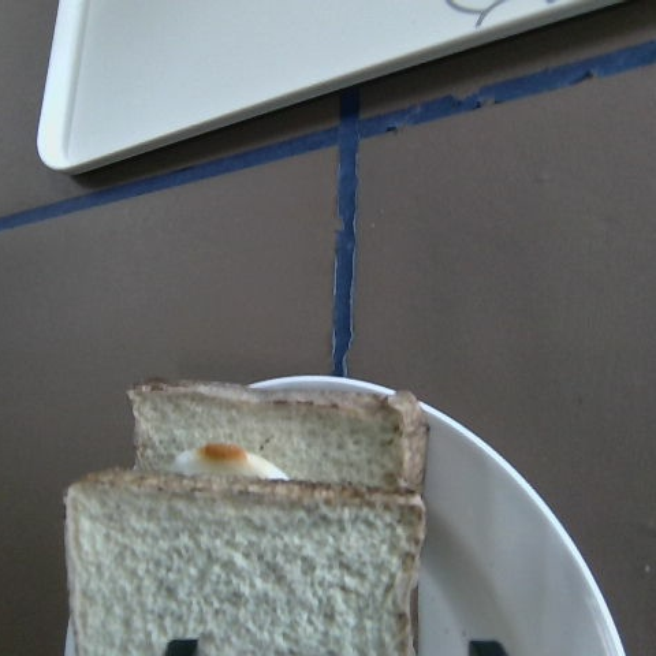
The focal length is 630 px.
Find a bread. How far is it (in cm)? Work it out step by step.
Position in the image: (246, 566)
Endpoints: (67, 563), (417, 563)
Span in pixels = 417 - 67 = 350 px
Actual span ≈ 10.1 cm
Distance from the camera = focal length * actual span / span in pixels = 630 * 10.1 / 350 = 18.2 cm
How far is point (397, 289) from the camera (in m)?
0.254
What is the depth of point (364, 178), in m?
0.276
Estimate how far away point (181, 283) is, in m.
0.314
